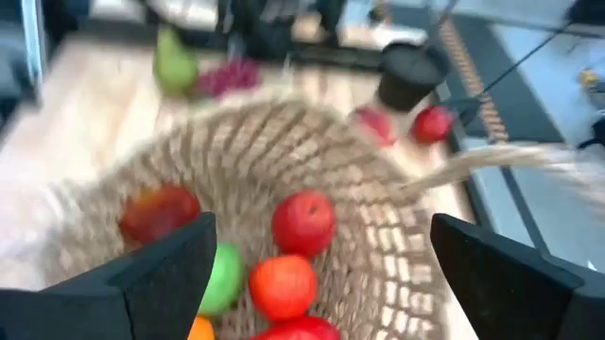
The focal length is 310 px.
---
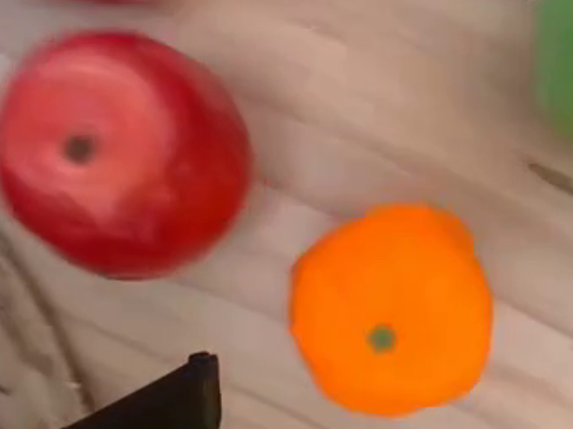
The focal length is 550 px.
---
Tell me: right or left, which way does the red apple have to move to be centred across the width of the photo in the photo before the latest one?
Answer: left
